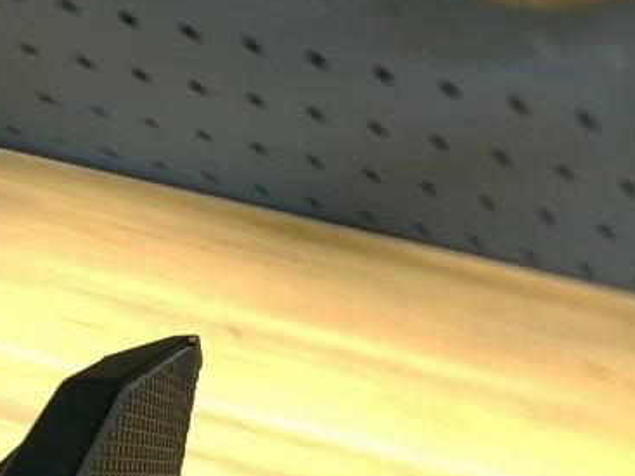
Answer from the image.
**Question:** What's the range from the camera to pixel (156,146)?
**Answer:** 0.317 metres

**Question:** Range to pixel (97,461)?
**Answer:** 0.066 metres

**Question:** What's the range from the camera to pixel (291,447)?
**Answer:** 0.217 metres

